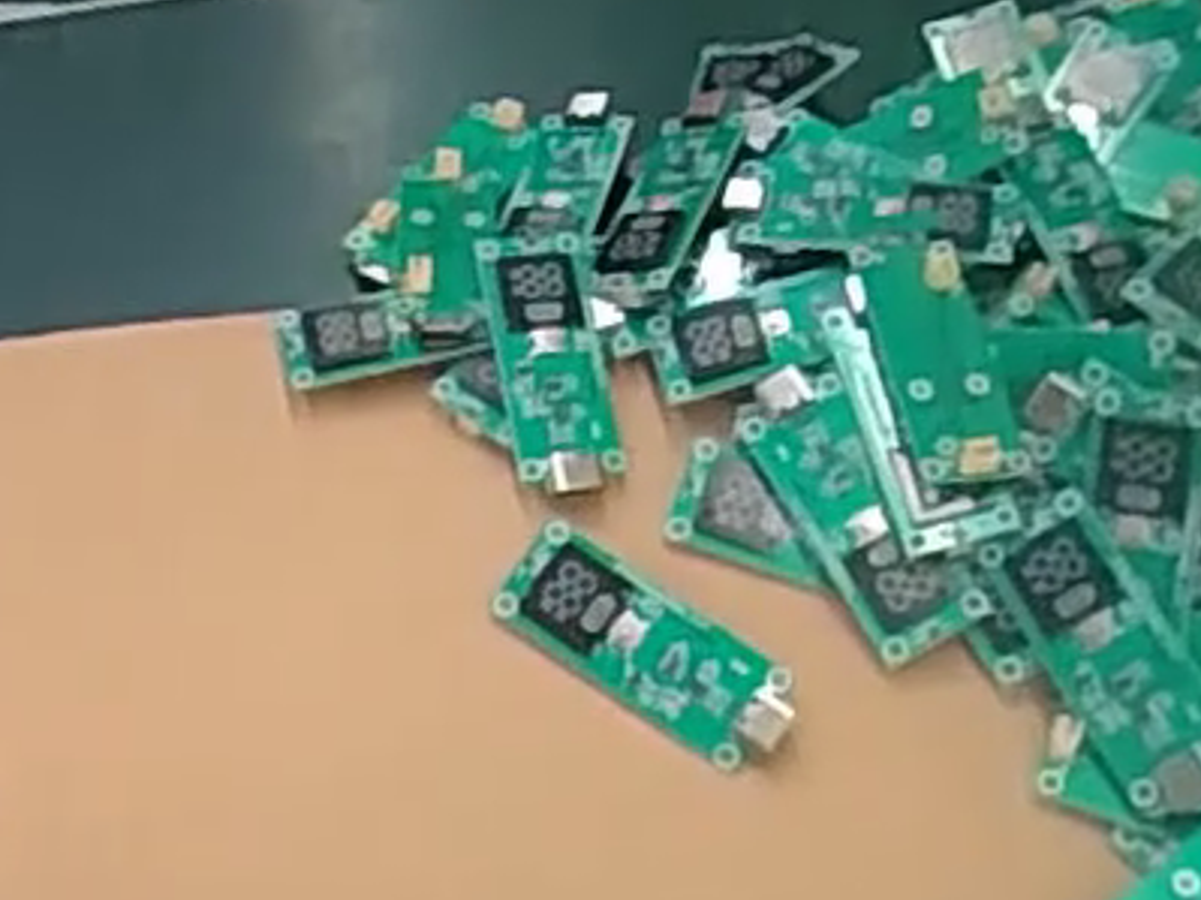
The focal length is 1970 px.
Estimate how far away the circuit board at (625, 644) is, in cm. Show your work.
Edges: (514, 565), (785, 741)
Real size ~ 5.2 cm
Apparent size = sqrt((785 - 514)**2 + (741 - 565)**2) = 323 px
Distance from the camera = focal length * real size / apparent size = 1970 * 5.2 / 323 = 31.7 cm
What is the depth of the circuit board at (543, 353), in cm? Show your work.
Edges: (527, 243), (576, 494)
Real size ~ 4.5 cm
Apparent size = sqrt((576 - 527)**2 + (494 - 243)**2) = 256 px
Distance from the camera = focal length * real size / apparent size = 1970 * 4.5 / 256 = 34.6 cm
